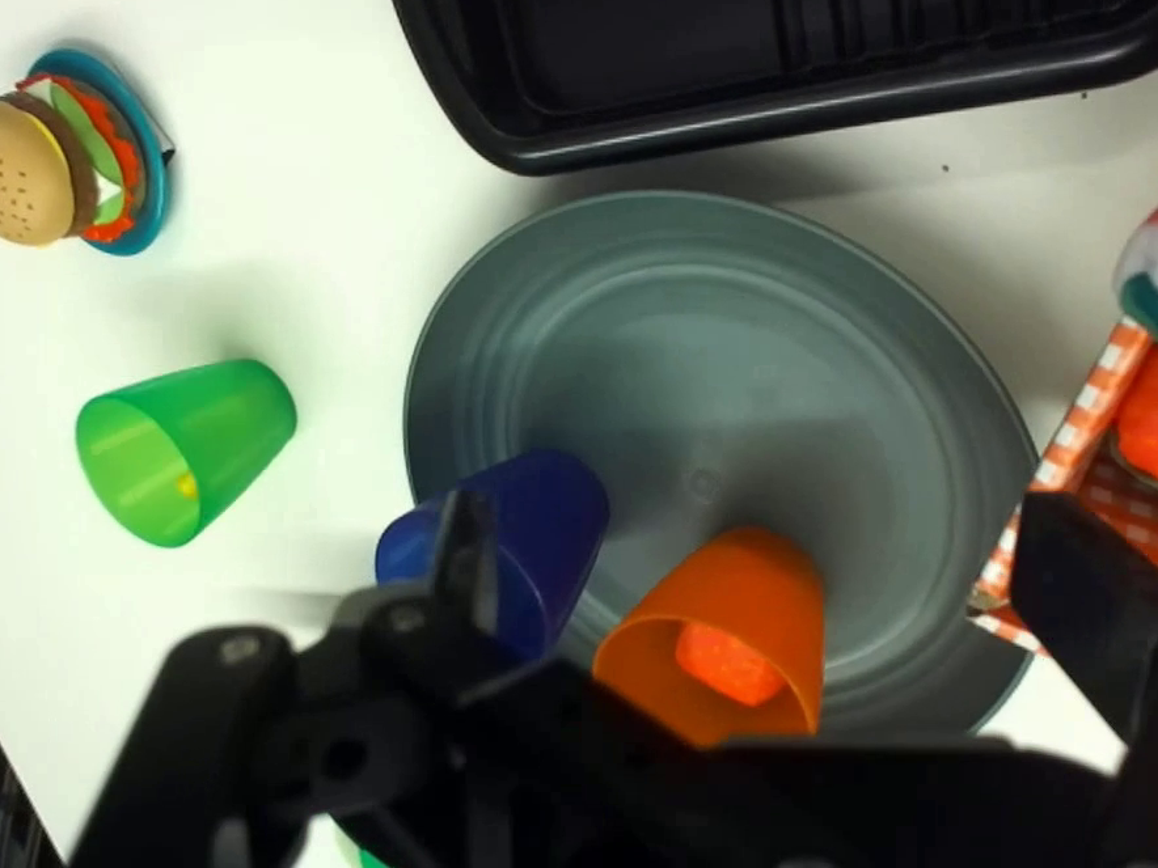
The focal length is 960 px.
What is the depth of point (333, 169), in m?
0.418
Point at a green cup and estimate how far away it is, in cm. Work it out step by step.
Position in the image: (185, 434)
Opposite edges: (102, 503), (260, 364)
Size in pixels = √((260 − 102)² + (503 − 364)²) = 210 px
Physical size ≈ 10.1 cm
Depth = focal length × physical size ÷ size in pixels = 960 × 10.1 ÷ 210 = 46.2 cm
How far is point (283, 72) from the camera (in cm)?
40.9
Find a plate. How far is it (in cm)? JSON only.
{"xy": [668, 335], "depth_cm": 36.7}
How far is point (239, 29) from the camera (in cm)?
41.1
